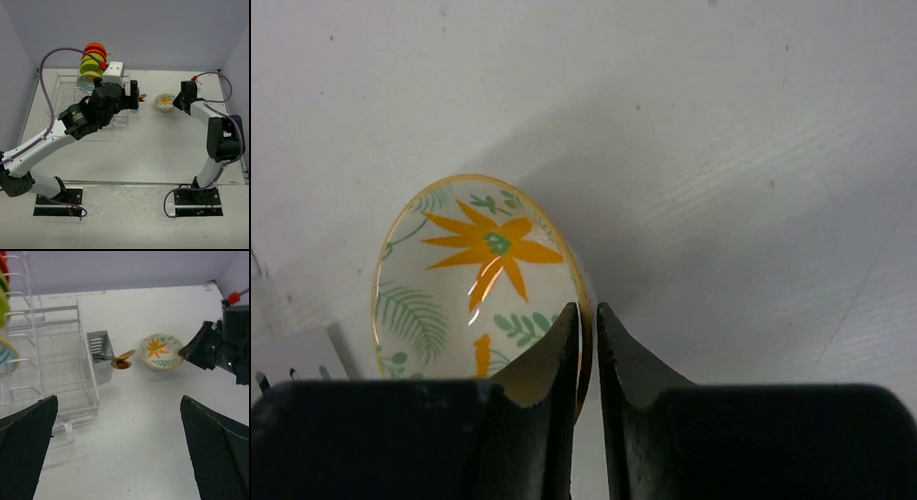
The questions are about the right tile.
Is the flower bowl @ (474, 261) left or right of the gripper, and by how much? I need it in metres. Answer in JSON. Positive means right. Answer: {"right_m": -0.057}
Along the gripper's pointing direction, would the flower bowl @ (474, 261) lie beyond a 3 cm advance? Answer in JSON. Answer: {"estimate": true}
